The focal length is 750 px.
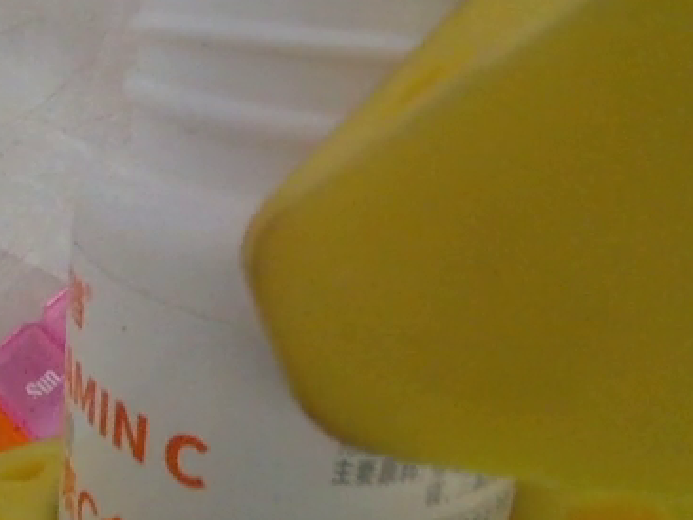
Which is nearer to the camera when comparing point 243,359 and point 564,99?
point 564,99

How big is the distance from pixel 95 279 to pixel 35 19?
29.1 cm

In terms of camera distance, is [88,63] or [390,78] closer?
[390,78]

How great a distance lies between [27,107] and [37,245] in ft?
0.204

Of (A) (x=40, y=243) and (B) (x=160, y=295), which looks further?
(A) (x=40, y=243)

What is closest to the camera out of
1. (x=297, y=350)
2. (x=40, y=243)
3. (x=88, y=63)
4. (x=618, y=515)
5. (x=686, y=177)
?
(x=686, y=177)

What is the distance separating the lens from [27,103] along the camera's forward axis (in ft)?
0.976

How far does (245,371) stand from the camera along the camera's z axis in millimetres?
62

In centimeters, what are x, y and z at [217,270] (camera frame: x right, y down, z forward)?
(-1.1, 0.1, 6.2)

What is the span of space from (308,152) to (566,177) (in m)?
0.030

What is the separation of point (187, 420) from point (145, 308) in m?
0.010

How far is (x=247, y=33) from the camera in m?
0.061

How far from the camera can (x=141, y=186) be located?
66mm

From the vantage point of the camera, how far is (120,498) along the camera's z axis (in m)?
0.069

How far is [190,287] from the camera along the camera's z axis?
6.2cm

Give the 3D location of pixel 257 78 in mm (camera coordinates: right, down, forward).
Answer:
(-8, -15, 62)

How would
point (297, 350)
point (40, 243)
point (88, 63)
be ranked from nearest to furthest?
point (297, 350), point (40, 243), point (88, 63)

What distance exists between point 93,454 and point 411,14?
0.162 ft

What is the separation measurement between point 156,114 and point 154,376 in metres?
0.023

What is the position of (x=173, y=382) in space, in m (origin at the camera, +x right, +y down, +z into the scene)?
(-0.015, 0.011, 0.064)

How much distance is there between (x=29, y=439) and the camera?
23.8cm

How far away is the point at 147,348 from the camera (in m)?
0.065

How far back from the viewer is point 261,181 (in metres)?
0.063
